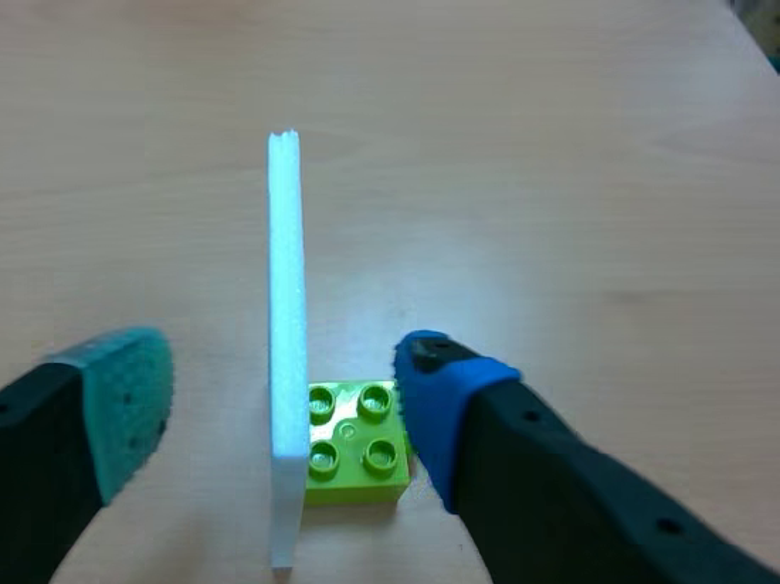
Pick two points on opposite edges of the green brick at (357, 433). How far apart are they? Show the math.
Physical size ≈ 3.5 cm
Opposite edges: (357, 382), (357, 502)
Apparent size = 502 - 382 = 120 px
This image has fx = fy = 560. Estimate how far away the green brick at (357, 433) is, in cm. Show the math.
Distance from the camera = focal length × physical size / apparent size = 560 × 3.5 / 120 = 16.3 cm
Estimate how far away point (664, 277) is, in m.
0.223
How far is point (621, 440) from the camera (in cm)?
18.7
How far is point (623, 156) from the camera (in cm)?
25.8
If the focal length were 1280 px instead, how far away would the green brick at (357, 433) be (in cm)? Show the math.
Distance from the camera = focal length × physical size / apparent size = 1280 × 3.5 / 120 = 37.3 cm
